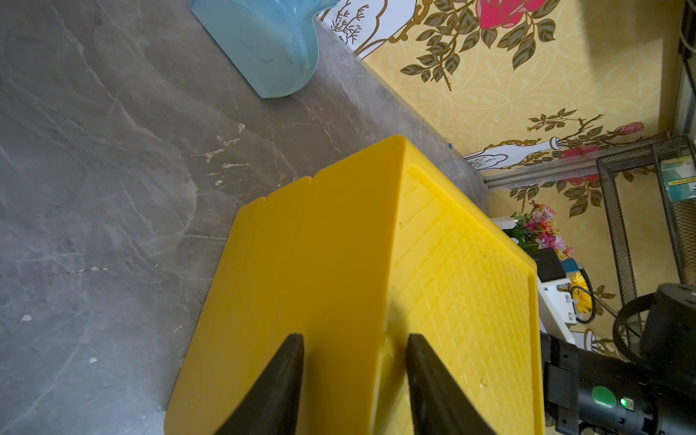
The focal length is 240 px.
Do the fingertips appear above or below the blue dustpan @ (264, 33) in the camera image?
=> below
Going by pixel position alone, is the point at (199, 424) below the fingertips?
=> yes
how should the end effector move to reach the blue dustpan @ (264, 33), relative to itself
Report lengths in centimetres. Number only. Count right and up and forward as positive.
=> [-10.7, +13.7, +30.5]
